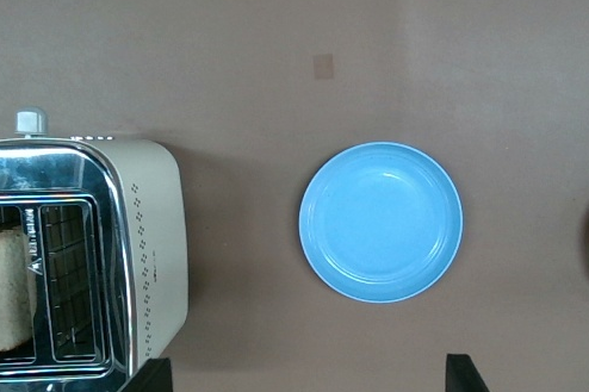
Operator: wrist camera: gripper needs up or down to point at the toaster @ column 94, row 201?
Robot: Up.
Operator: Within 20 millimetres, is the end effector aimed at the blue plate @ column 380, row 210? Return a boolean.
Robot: false
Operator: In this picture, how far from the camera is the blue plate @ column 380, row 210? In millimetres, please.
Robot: Its depth is about 573 millimetres.
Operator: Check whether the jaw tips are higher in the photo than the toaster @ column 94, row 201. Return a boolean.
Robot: False.
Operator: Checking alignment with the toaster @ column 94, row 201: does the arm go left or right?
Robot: That's left.
